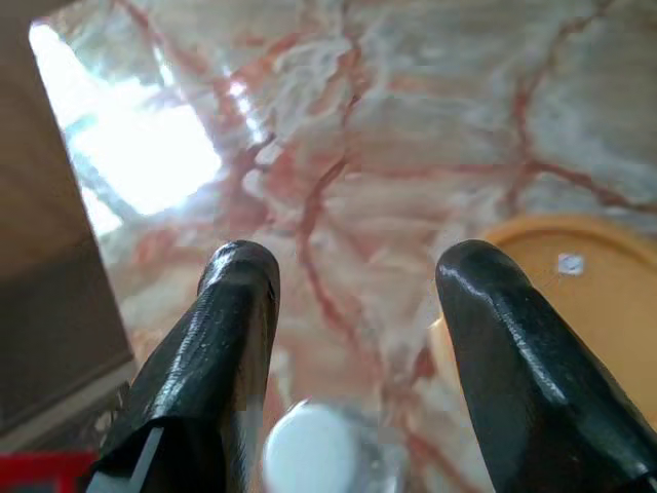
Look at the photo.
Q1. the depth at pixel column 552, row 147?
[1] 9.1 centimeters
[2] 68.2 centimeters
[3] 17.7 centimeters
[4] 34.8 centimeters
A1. 4

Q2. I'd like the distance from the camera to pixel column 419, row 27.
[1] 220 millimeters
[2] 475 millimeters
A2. 2

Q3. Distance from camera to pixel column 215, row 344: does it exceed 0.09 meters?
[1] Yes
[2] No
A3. 2

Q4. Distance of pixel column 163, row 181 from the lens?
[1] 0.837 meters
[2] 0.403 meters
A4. 2

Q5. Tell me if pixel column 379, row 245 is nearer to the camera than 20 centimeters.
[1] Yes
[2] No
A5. 2

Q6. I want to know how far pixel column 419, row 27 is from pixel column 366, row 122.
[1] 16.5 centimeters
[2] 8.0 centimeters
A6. 1

